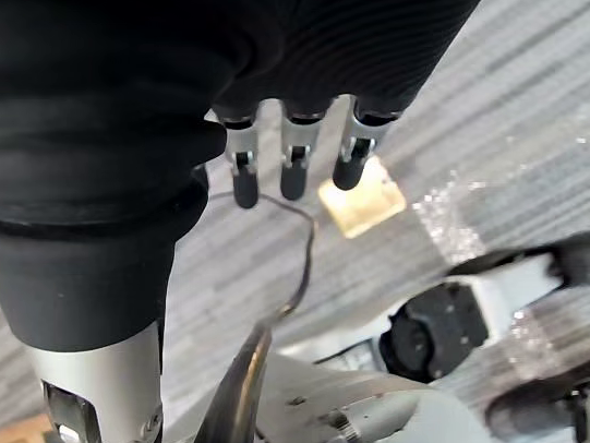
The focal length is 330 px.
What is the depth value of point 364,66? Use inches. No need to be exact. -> 4 in
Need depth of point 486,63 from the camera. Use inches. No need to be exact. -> 23 in
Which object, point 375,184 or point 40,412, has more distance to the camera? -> point 40,412
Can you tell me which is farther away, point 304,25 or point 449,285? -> point 449,285
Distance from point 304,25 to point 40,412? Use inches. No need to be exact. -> 40 in
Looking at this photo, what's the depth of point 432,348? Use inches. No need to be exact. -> 13 in
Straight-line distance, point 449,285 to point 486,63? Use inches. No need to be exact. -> 17 in
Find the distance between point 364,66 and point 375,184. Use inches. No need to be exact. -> 20 in
